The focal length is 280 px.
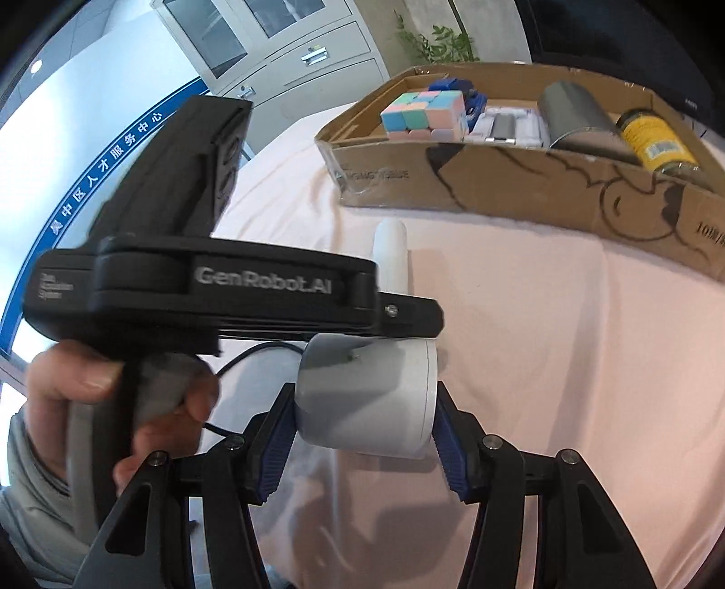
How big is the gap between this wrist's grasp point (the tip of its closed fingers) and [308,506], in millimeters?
98

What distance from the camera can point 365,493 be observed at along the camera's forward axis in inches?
5.58

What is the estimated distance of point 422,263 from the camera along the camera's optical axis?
0.22m

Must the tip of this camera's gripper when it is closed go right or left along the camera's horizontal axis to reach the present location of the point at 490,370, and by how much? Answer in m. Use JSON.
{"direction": "right", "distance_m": 0.077}

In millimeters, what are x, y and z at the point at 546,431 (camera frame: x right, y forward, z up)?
(105, 123, -68)

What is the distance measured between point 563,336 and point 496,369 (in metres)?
0.05

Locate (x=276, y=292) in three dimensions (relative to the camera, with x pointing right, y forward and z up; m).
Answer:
(-0.020, 0.062, 0.004)

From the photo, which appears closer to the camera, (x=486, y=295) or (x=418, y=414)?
(x=418, y=414)

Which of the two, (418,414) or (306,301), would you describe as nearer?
(306,301)

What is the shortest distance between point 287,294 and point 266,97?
116.2 centimetres

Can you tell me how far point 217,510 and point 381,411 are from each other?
2.80 inches

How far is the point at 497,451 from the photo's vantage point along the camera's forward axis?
0.07 m

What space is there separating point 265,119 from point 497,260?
1154mm

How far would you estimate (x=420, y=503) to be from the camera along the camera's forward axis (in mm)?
128

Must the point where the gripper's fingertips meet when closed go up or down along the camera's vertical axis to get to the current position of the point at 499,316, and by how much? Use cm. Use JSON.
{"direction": "up", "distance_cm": 3.4}

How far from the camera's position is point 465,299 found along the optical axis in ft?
0.61

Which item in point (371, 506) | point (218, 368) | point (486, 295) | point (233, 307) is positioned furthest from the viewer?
point (218, 368)

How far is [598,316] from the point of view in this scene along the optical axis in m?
0.14

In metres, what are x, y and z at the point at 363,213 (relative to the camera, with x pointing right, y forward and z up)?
(0.001, 0.278, 0.103)

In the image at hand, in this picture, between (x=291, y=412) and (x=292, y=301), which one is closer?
(x=292, y=301)

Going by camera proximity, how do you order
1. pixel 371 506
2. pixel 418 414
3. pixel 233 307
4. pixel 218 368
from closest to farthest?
pixel 233 307
pixel 418 414
pixel 371 506
pixel 218 368

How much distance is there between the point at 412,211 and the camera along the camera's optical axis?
0.25m

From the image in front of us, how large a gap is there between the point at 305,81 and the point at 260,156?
1.434 ft

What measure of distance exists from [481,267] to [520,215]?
57 millimetres

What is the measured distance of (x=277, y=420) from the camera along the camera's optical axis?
9.2 centimetres

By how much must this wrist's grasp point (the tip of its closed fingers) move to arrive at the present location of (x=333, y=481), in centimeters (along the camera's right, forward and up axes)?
(-2.0, 2.2, -7.0)

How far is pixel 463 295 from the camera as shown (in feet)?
0.62
